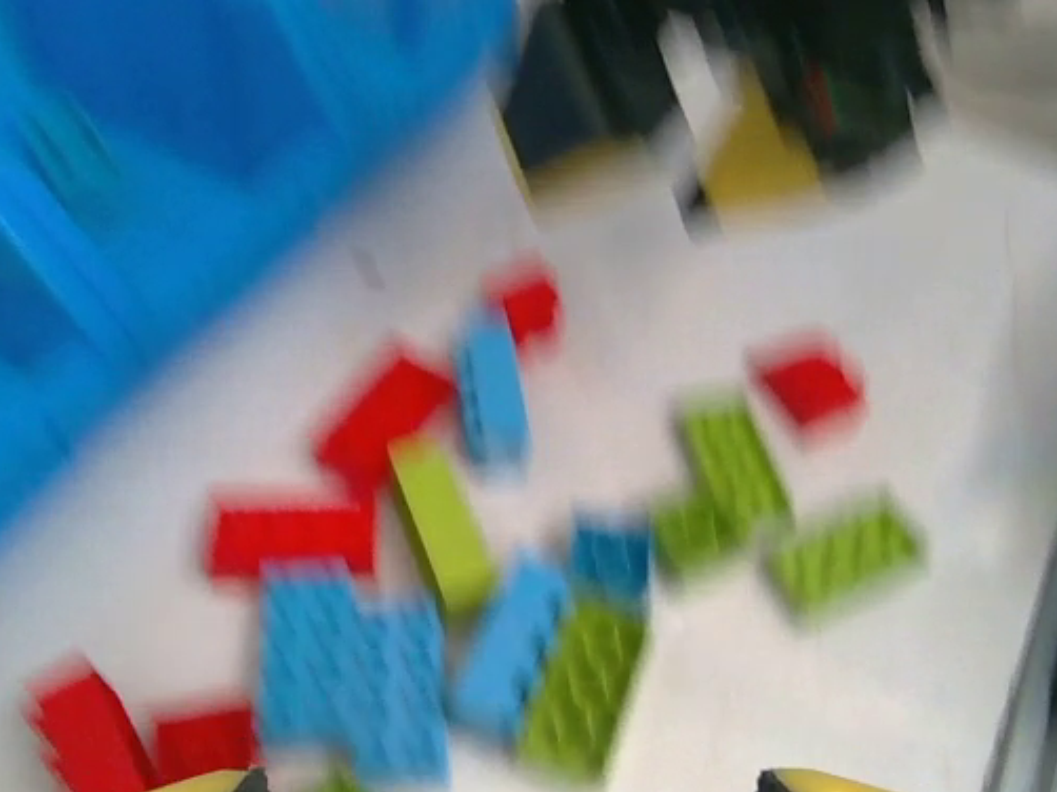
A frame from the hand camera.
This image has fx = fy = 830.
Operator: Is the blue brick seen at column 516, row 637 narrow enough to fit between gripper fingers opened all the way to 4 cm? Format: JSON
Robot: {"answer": true}
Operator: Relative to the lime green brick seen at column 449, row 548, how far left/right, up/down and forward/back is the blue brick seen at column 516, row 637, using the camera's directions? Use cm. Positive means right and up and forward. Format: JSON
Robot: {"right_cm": 2.4, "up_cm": -3.0, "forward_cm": -1.5}
